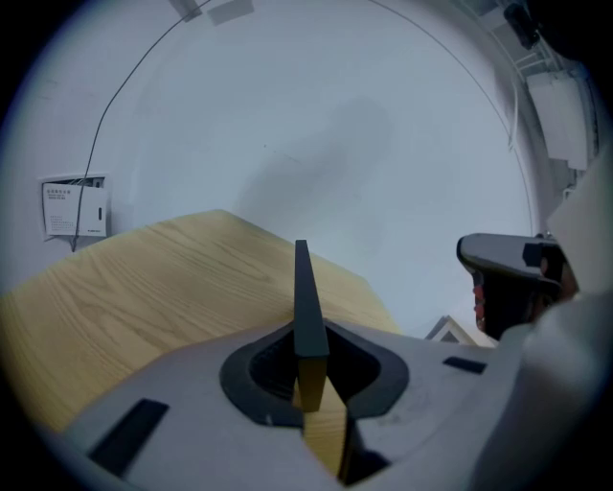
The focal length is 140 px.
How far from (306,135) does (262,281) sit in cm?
43.2

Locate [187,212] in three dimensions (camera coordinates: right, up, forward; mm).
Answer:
(-443, 122, 433)

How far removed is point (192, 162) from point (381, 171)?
2.122 feet

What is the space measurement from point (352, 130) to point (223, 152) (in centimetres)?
42.2

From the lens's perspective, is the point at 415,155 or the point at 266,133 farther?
the point at 415,155

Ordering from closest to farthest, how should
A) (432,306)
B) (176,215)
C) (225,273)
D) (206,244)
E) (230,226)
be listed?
(225,273)
(206,244)
(230,226)
(176,215)
(432,306)

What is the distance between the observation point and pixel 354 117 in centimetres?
36.5

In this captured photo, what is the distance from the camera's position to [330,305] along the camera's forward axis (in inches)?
10.78

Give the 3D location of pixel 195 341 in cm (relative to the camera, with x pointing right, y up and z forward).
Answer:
(-10.6, -9.1, 10.1)

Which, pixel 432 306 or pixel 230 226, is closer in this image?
pixel 230 226

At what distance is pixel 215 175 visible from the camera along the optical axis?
40.3 cm

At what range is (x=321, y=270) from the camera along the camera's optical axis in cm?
40.5

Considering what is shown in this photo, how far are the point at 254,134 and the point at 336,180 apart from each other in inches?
11.84

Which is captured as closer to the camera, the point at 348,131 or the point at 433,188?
the point at 348,131

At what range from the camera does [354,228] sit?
486mm

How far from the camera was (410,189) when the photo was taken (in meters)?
0.447

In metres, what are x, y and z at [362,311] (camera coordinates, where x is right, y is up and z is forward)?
(0.127, -0.154, 0.310)

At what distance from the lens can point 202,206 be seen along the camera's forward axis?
1.415 feet

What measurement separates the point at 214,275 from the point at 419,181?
0.670 m

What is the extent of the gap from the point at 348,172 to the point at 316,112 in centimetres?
21.8

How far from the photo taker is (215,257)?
22.5 centimetres

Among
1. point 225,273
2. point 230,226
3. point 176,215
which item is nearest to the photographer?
point 225,273

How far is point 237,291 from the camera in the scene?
0.190 meters
